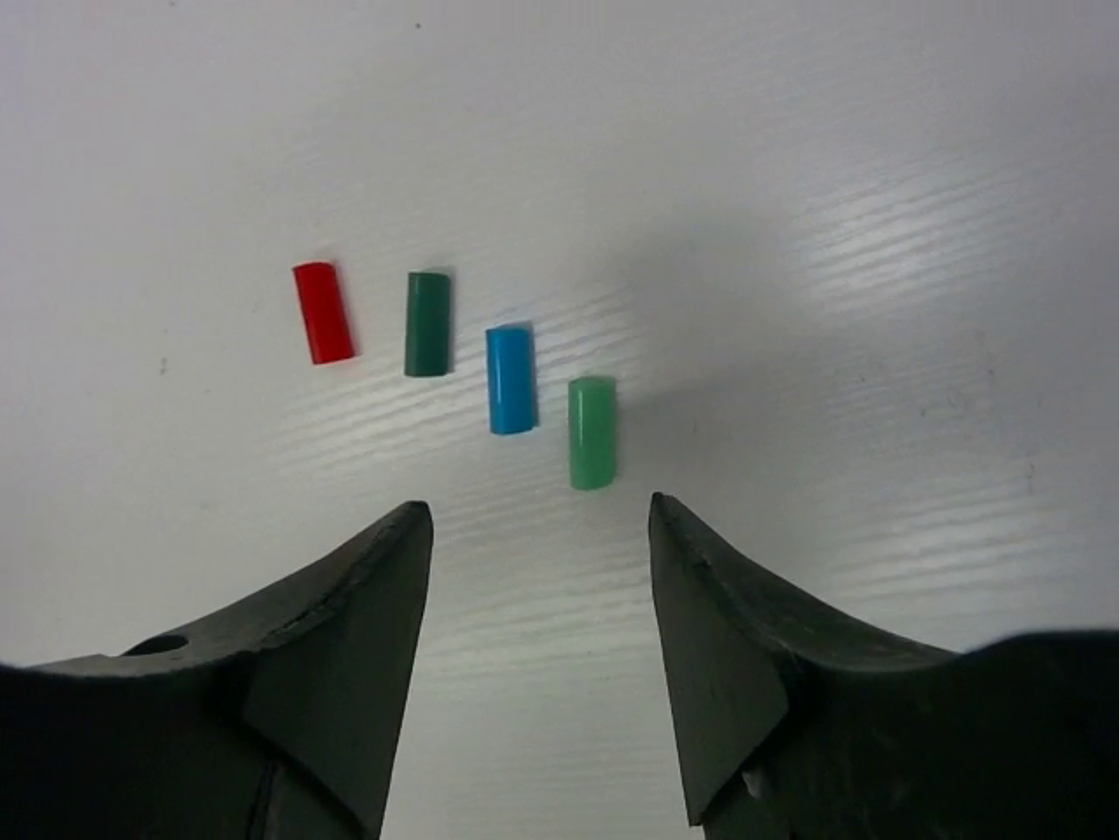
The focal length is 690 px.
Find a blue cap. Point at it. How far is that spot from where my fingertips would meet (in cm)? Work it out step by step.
Where the fingertips would meet: pixel (538, 514), depth ≈ 14.9 cm
Blue cap: pixel (511, 366), depth ≈ 19.7 cm
Forward = object depth - fingertip depth = 19.7 - 14.9 = 4.8 cm
Right of the fingertips ≈ -0.9 cm
Down from the fingertips ≈ -3.6 cm
Distance = √(forward² + right² + down²) = √(4.8² + (-0.9)² + (-3.6)²) = 6.1 cm
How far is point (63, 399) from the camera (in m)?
0.250
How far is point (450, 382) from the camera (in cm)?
20.9
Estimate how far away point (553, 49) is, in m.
0.184
